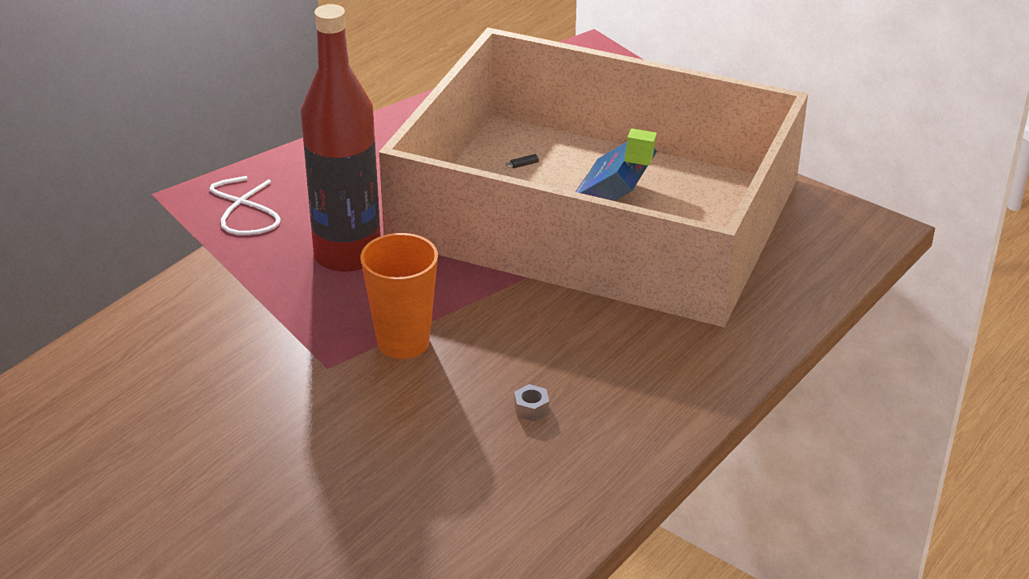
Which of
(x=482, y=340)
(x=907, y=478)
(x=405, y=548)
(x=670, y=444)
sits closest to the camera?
(x=405, y=548)

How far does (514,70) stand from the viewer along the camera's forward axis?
6.578 feet

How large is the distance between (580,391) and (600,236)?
0.580 ft

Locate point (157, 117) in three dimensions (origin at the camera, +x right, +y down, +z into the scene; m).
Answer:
(-0.481, -0.233, 2.208)

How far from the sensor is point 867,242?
6.080ft

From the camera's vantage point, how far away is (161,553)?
147.5 centimetres

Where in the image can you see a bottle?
(339,152)

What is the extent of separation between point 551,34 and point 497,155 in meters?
2.181

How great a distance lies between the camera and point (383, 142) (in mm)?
2013

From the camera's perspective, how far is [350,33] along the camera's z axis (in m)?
4.115

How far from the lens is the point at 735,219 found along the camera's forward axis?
168.1 centimetres

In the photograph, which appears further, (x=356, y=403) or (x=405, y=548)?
(x=356, y=403)

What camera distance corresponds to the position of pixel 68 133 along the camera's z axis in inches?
82.30

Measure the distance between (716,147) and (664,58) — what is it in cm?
33.8

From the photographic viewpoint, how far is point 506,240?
178.0 cm

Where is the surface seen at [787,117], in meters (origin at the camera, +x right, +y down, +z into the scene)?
(0.306, -0.192, 1.836)

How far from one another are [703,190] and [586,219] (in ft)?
0.851

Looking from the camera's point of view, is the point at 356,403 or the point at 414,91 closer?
the point at 356,403
